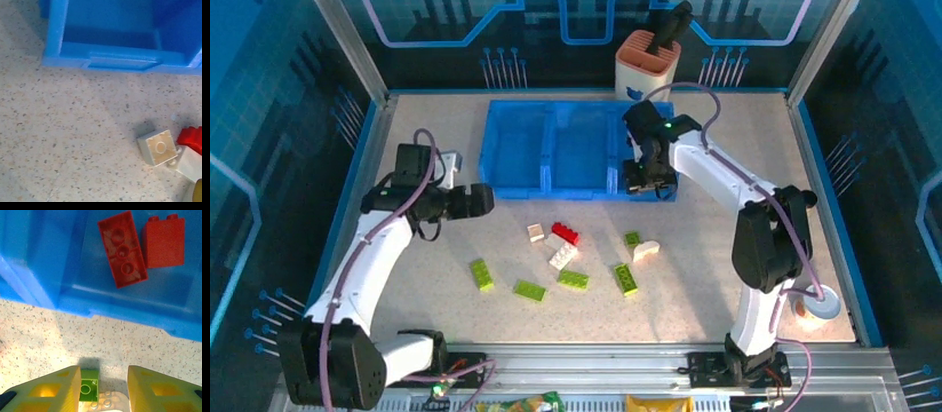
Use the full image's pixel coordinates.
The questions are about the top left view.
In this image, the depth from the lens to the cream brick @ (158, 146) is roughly 0.254 meters.
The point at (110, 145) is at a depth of 0.258 meters.
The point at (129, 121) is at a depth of 0.269 meters.
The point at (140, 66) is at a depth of 0.239 meters.
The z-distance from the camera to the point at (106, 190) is 0.251 meters.
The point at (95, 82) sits 0.260 meters from the camera.
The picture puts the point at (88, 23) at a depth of 0.263 meters.
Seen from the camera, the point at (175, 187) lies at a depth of 0.280 meters.
